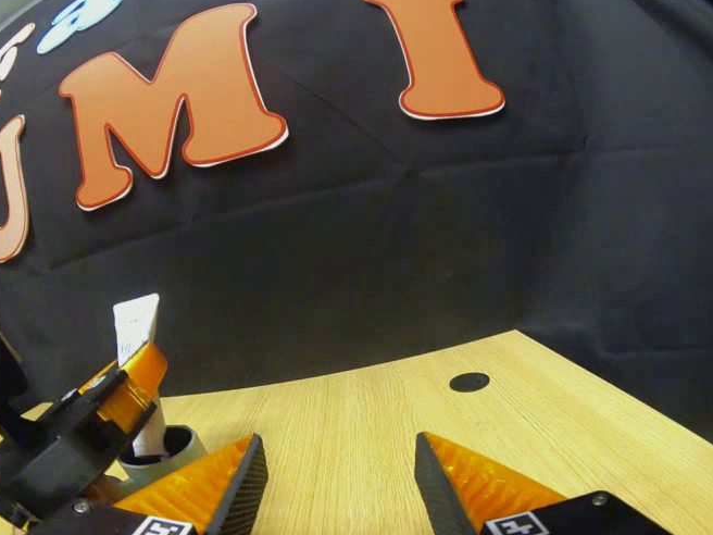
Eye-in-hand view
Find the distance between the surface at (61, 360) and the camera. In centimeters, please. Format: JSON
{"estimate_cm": 48.1}
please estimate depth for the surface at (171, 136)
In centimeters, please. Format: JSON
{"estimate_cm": 40.9}
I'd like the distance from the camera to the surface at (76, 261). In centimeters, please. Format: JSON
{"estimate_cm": 45.0}
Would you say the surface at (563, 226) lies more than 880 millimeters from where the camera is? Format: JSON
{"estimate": false}
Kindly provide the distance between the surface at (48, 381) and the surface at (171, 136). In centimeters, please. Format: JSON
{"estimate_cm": 60.2}
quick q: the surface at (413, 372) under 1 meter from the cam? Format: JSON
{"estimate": true}
